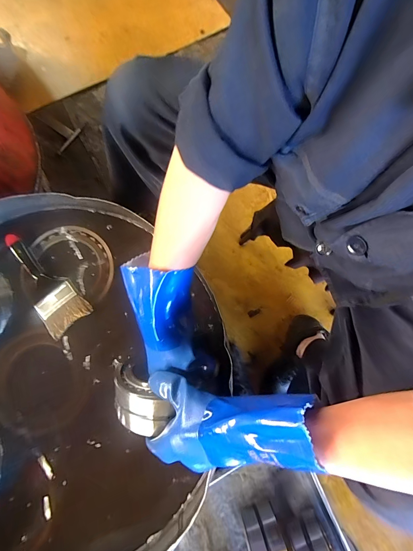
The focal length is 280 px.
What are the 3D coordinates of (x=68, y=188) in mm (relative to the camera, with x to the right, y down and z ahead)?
(-416, -262, 829)

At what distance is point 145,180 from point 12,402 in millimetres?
436

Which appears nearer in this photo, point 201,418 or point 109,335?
point 201,418

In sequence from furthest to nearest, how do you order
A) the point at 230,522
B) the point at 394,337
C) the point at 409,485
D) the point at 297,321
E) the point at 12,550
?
the point at 297,321 > the point at 230,522 > the point at 12,550 > the point at 394,337 > the point at 409,485

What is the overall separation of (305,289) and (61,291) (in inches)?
24.93

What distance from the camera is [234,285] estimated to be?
825 millimetres

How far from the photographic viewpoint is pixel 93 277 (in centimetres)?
49.2

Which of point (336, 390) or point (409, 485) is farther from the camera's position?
point (336, 390)

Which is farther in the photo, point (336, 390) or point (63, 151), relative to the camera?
point (63, 151)

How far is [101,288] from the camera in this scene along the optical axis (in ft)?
1.60

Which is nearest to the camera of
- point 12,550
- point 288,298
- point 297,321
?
point 12,550

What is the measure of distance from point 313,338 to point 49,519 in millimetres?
580

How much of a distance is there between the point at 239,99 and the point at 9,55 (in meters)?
0.83

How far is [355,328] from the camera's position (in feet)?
1.34

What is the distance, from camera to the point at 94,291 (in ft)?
1.59

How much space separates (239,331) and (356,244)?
0.54 m

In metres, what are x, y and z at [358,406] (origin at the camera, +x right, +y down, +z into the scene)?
(0.162, 0.138, 0.314)

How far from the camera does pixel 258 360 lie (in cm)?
77.3

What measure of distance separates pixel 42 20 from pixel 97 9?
0.719 feet

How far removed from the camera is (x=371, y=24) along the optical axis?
151mm

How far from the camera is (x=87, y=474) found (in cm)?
43.7

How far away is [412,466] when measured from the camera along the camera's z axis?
0.889 feet

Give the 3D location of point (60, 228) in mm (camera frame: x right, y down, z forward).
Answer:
(-266, -87, 506)
